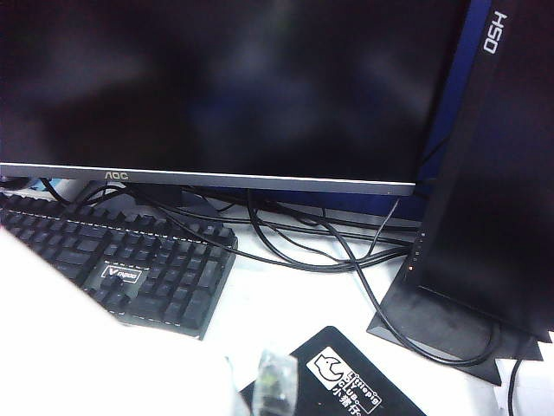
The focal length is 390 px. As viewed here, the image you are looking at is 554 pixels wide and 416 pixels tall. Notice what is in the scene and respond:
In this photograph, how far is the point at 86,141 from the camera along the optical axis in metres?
0.397

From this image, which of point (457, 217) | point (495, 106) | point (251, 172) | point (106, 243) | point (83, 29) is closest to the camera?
point (495, 106)

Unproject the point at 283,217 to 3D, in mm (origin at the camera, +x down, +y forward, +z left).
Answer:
(16, 590, -2)

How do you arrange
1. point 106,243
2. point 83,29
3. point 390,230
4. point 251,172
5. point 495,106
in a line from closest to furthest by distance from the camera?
point 495,106, point 83,29, point 251,172, point 106,243, point 390,230

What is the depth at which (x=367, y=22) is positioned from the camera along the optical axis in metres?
0.330

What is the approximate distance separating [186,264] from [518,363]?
0.360m

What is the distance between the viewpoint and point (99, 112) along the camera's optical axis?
0.379 m

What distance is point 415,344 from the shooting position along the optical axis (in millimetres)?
426

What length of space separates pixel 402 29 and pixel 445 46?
1.63 inches

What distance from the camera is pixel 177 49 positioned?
34.5cm

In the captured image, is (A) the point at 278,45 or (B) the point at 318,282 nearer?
(A) the point at 278,45

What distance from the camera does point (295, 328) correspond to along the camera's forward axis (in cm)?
44.4

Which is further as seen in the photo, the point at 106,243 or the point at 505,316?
the point at 106,243

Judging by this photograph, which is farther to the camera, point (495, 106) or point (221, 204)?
point (221, 204)

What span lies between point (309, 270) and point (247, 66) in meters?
0.267

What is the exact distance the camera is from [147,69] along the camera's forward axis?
13.99 inches

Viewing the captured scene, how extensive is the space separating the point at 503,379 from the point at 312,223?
0.963 ft

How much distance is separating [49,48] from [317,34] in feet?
0.765

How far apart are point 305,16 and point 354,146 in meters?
0.129

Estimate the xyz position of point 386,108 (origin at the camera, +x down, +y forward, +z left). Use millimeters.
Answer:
(-92, 371, -98)

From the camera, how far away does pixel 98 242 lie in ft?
1.542

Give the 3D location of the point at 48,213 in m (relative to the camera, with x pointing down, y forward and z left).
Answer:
(0.009, 0.508, 0.300)

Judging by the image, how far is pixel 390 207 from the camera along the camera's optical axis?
58.1 cm
